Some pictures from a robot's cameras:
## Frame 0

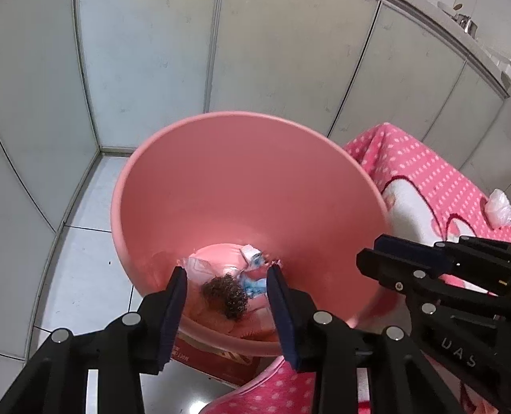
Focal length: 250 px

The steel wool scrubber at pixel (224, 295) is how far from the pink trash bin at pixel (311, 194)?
16.8 cm
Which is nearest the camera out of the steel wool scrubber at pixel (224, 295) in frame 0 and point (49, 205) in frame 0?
the steel wool scrubber at pixel (224, 295) in frame 0
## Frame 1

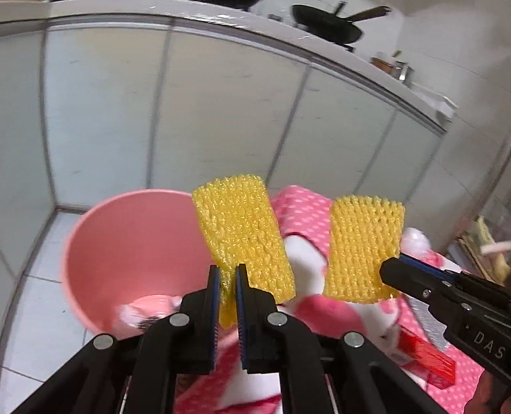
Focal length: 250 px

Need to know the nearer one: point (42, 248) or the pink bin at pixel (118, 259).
the pink bin at pixel (118, 259)
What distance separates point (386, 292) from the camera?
14.5 cm
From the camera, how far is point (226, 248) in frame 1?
12.3 cm
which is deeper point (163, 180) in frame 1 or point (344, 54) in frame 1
point (163, 180) in frame 1
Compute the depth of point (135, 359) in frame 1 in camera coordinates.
6.2 cm
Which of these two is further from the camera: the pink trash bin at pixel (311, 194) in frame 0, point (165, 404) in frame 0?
point (165, 404) in frame 0
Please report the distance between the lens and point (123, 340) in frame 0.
6.0 cm
